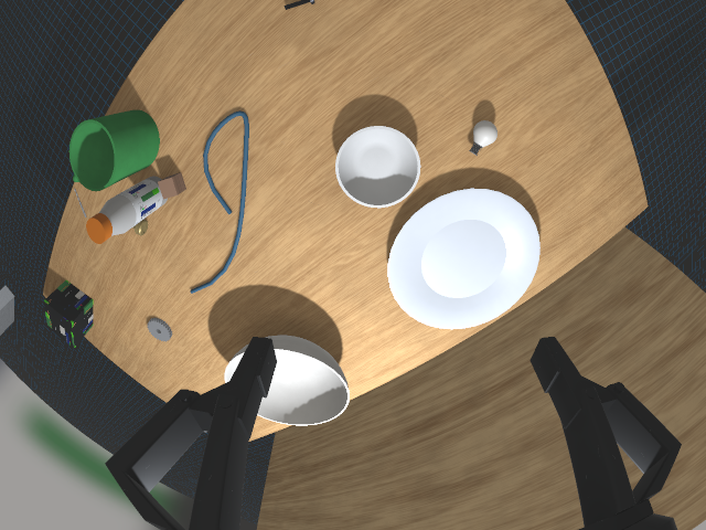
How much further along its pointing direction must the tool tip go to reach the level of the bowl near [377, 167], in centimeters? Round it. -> approximately 27 cm
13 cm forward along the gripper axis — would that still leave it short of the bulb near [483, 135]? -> yes
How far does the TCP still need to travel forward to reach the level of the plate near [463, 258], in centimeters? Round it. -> approximately 27 cm
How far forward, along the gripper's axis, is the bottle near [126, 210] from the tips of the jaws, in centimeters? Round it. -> approximately 18 cm
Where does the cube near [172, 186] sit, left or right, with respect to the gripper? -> left
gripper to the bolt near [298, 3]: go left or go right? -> left
